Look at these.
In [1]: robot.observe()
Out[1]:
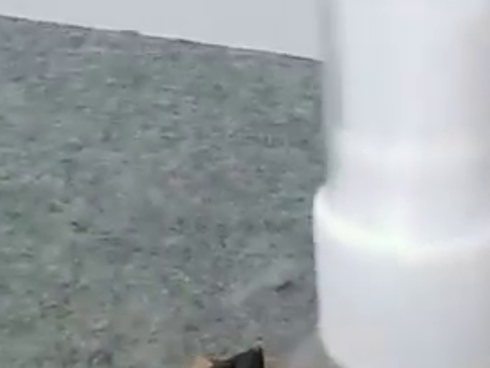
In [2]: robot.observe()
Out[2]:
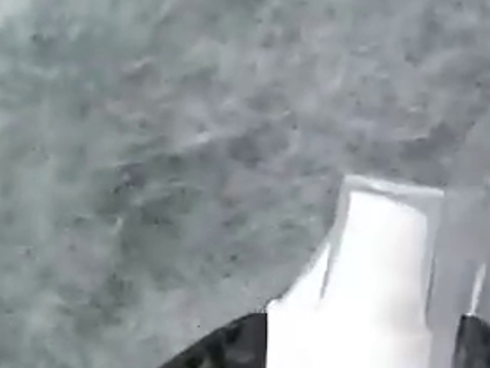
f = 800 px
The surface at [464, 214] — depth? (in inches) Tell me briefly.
6.0 inches or so.
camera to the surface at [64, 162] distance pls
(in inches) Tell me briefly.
6.6 inches.
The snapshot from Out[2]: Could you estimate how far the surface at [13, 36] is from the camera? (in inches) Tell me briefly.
Roughly 6.5 inches.
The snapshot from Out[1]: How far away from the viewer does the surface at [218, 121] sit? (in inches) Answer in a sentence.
The surface at [218, 121] sits about 11.8 inches away.
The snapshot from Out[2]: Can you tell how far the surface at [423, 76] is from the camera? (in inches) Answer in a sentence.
The camera is 5.8 inches from the surface at [423, 76].
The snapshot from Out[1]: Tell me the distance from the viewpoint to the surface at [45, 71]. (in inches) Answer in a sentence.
I'd estimate 13.1 inches.
